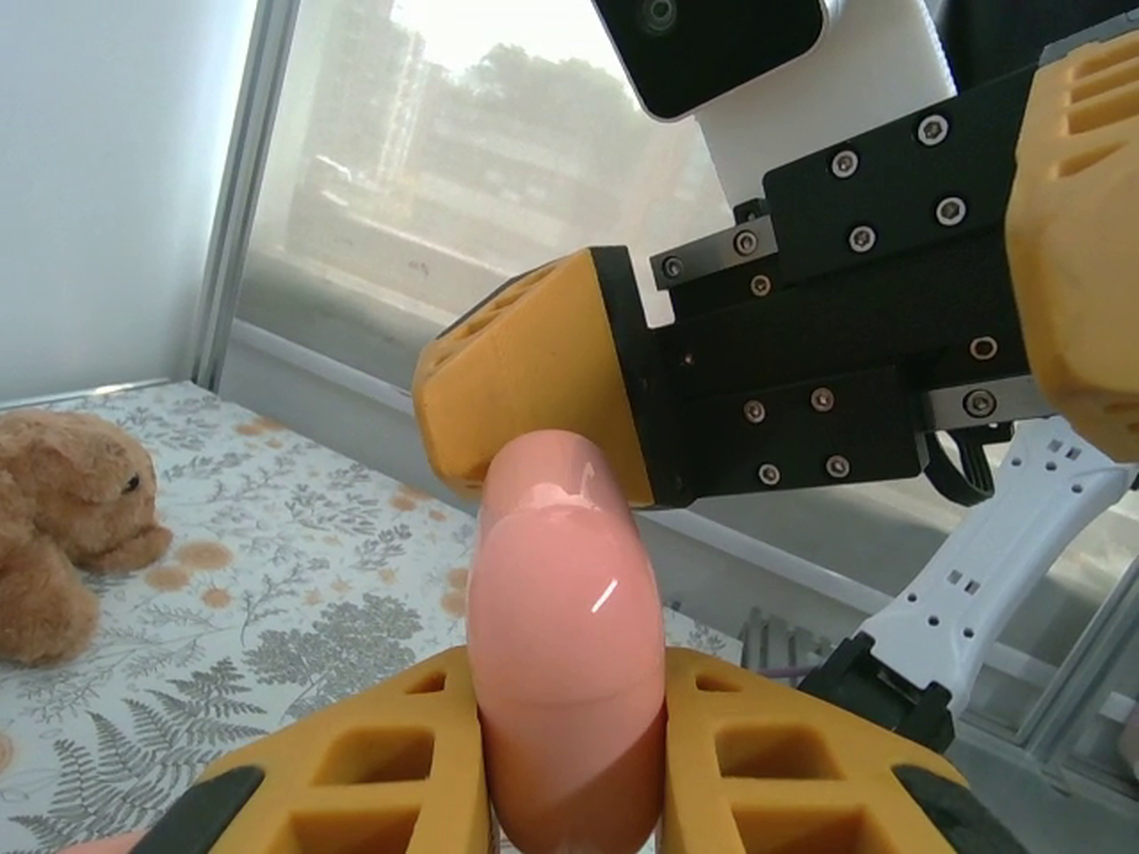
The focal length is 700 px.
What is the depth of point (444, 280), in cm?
84.9
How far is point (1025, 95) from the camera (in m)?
0.114
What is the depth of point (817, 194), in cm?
13.8
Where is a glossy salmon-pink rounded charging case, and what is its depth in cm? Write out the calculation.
Location: (565, 607)
Edge pixels: (469, 644), (664, 640)
Size in pixels = sqrt((664 - 469)^2 + (644 - 640)^2) = 195 px
Actual size ≈ 2.0 cm
Depth = focal length * actual size / size in pixels = 700 * 2.0 / 195 = 7.2 cm
